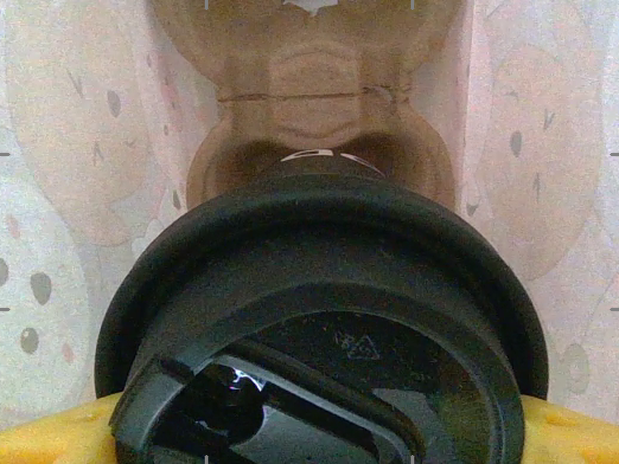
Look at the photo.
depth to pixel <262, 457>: 77 millimeters
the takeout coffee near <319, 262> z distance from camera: 70 millimeters
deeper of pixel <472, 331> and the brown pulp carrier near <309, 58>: the brown pulp carrier near <309, 58>
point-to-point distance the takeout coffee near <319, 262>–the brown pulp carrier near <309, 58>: 142 millimeters
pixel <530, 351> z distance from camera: 87 millimeters
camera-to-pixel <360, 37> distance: 195 millimeters
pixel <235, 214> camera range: 78 millimeters
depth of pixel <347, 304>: 66 millimeters
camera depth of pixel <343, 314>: 70 millimeters
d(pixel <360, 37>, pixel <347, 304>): 159 millimeters
